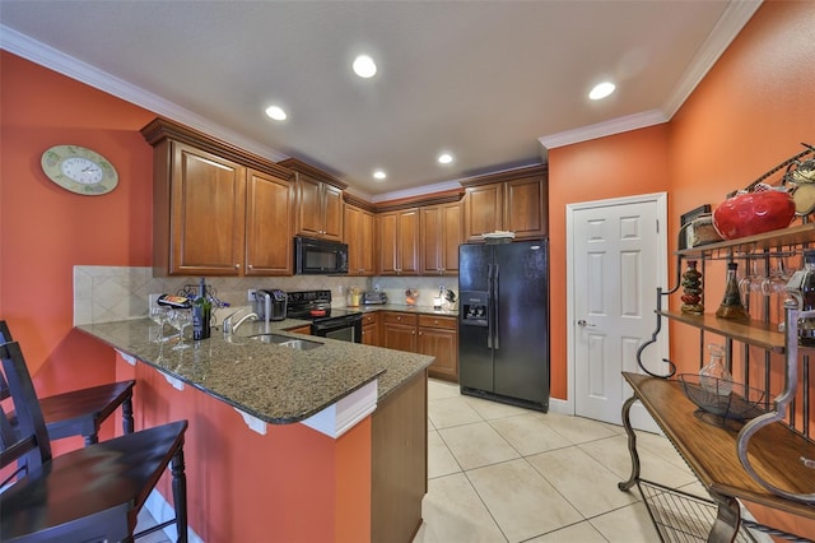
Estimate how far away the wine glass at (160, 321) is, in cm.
155.0
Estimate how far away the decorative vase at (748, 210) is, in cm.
97.3
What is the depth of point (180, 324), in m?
1.54
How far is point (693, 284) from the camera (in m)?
1.49
